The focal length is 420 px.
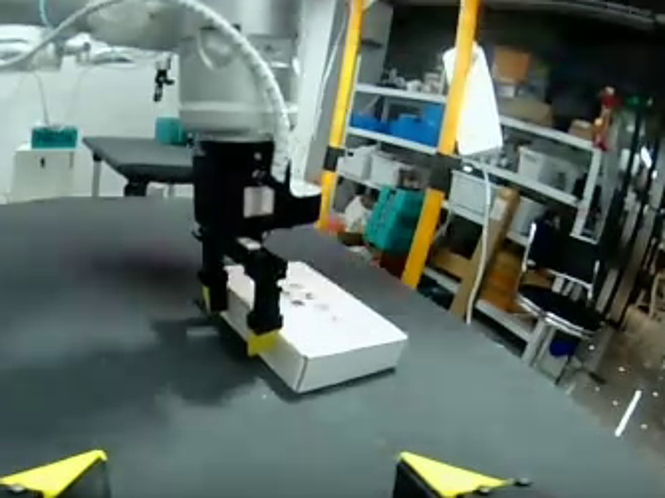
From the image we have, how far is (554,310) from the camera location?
1.344 meters

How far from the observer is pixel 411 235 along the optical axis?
3.119 m

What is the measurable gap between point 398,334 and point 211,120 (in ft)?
0.943

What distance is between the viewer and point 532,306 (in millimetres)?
1355

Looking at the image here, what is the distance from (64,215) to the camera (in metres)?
0.673

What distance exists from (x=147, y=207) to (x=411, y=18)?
3588mm

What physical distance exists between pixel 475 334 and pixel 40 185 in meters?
2.946

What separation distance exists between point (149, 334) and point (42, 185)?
279.4 cm

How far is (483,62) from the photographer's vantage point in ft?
2.729

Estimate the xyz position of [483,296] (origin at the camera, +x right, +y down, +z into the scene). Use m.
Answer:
(1.082, 0.306, 2.814)

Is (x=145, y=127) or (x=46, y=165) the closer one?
(x=46, y=165)

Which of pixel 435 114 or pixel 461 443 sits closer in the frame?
pixel 461 443

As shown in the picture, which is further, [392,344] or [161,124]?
[161,124]

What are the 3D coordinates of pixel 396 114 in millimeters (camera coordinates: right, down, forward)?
(625, -1255, 3726)

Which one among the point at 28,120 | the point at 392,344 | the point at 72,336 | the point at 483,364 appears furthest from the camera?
the point at 28,120

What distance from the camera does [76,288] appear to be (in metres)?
0.431

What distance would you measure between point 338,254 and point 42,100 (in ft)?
9.047

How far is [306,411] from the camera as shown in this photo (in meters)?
0.342

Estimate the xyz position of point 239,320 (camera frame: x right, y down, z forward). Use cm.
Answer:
(-9.7, 7.5, 42.4)

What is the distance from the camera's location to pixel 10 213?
2.059 feet

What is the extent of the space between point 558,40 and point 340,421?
3092mm

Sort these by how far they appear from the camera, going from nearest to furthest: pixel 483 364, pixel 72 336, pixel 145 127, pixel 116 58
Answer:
pixel 72 336
pixel 483 364
pixel 116 58
pixel 145 127

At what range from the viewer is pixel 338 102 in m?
1.240
